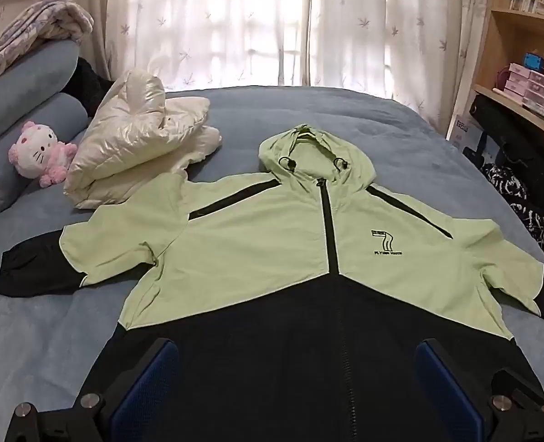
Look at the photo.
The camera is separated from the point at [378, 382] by 242 millimeters.
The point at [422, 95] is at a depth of 1175 millimeters.
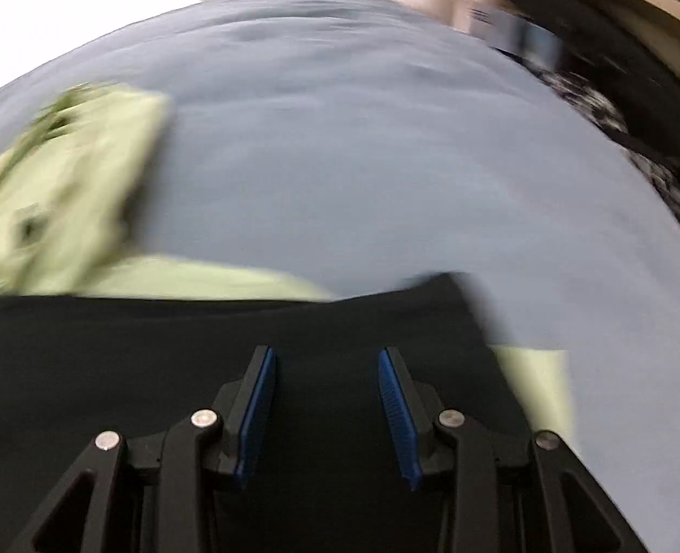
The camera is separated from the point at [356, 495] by 93 millimeters.
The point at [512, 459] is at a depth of 66 millimeters.
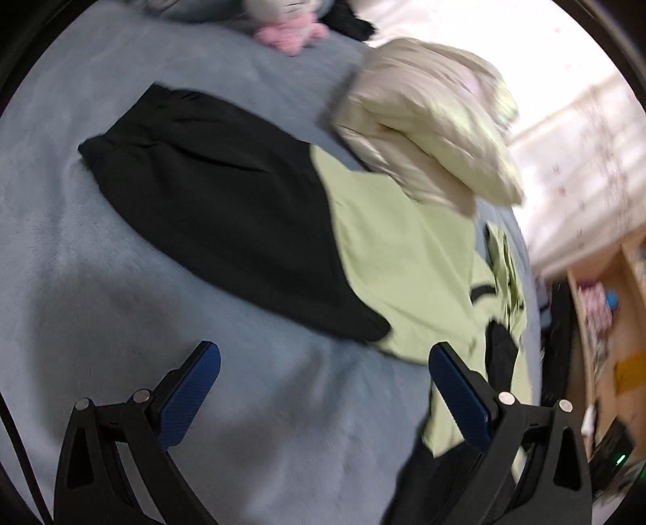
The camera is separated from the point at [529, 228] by 1085 millimeters.
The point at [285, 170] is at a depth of 198 millimeters.
